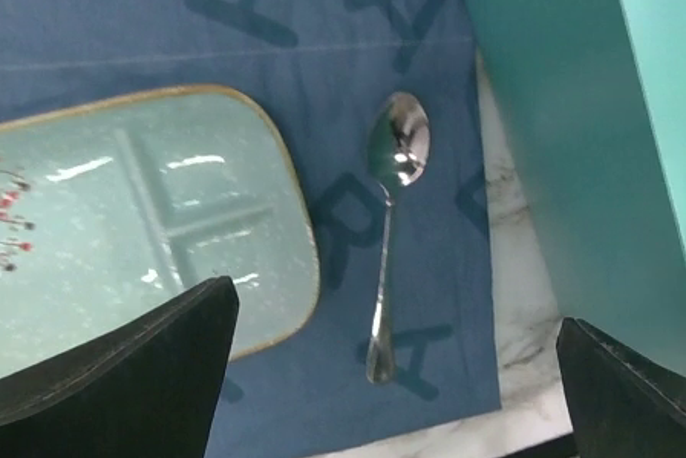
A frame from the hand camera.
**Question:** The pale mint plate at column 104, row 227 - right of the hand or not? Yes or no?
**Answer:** no

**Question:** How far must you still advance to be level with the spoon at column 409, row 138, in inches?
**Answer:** about 6.8 in

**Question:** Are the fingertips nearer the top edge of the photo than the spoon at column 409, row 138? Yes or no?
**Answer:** no

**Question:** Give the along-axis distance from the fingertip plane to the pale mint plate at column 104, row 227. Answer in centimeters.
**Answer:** about 11.5 cm

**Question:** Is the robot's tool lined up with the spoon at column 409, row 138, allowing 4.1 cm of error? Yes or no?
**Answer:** no

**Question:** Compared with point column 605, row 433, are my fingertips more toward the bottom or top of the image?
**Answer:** top

